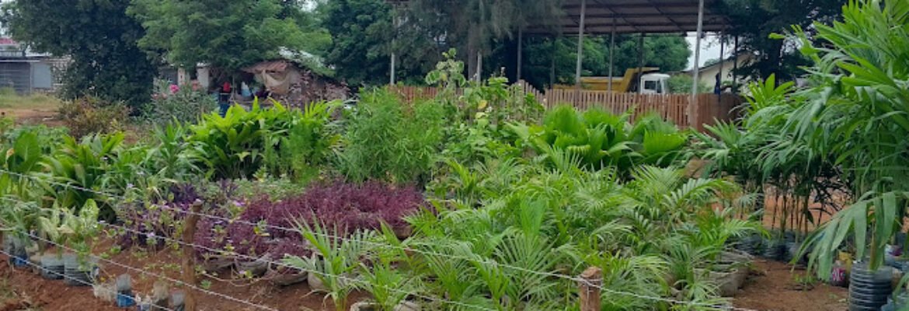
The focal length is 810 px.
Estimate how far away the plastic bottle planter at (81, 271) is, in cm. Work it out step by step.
Opposite edges: (64, 267), (96, 267)
True size ≈ 20.6 cm
Size in the image = 96 - 64 = 32 px
Distance = focal length * true size / size in the image = 810 * 20.6 / 32 = 521.4 cm
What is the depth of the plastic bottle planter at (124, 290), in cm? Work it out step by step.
Opposite edges: (121, 274), (126, 308)
True size ≈ 19.0 cm
Size in the image = sqrt((126 - 121)^2 + (308 - 274)^2) = 34 px
Distance = focal length * true size / size in the image = 810 * 19.0 / 34 = 452.6 cm
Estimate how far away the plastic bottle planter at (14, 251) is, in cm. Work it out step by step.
Opposite edges: (12, 235), (19, 266)
True size ≈ 21.9 cm
Size in the image = sqrt((19 - 12)^2 + (266 - 235)^2) = 32 px
Distance = focal length * true size / size in the image = 810 * 21.9 / 32 = 554.3 cm
